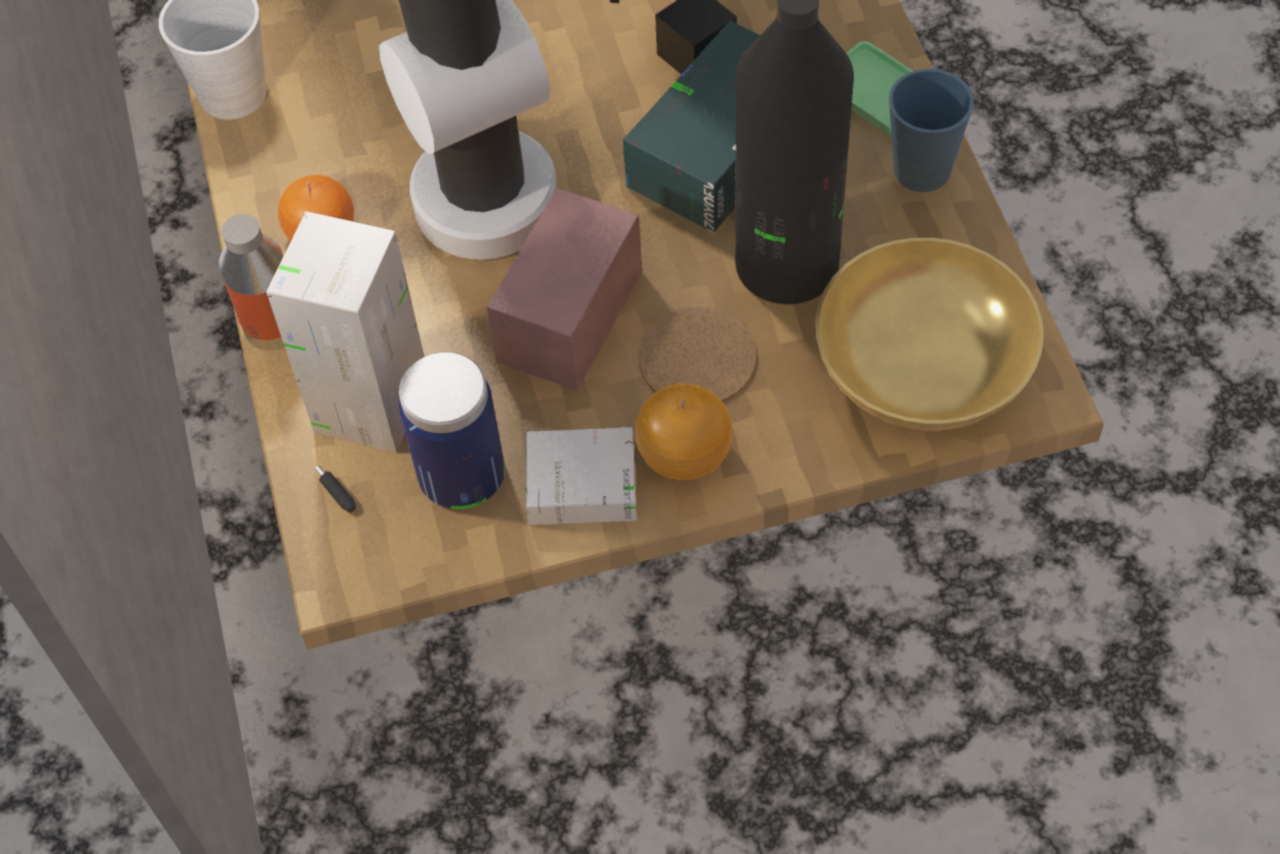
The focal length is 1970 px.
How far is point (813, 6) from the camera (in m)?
1.40
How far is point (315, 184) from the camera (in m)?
1.66
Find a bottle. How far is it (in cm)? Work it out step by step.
Location: (791, 156)
Edges: (736, 151), (847, 152)
Size in pixels = √((847 - 736)² + (152 - 151)²) = 111 px
True size ≈ 8.5 cm
Depth = focal length × true size / size in pixels = 1970 × 8.5 / 111 = 150.9 cm
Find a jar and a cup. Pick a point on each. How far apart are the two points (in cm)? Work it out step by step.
Jar: at (451, 430), depth ≈ 145.4 cm
Cup: at (225, 70), depth ≈ 171.2 cm
Difference across the image ≈ 38.2 cm
Depth difference = 171.2 - 145.4 = 25.8 cm
Straight-line distance = √(difference across the image² + depth difference²) = √(38.2² + 25.8²) = 46.1 cm
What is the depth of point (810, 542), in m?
2.32
